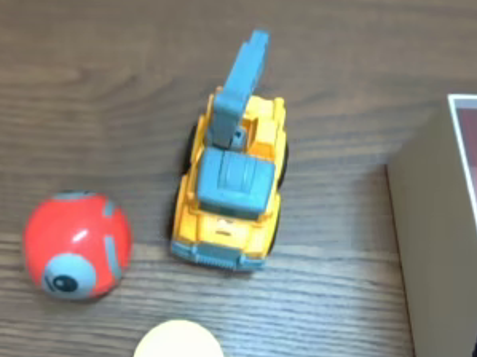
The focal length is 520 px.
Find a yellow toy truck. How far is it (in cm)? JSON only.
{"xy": [235, 166], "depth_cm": 27.1}
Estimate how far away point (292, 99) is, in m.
0.377
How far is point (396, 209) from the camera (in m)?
0.339
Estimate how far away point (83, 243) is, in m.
0.260
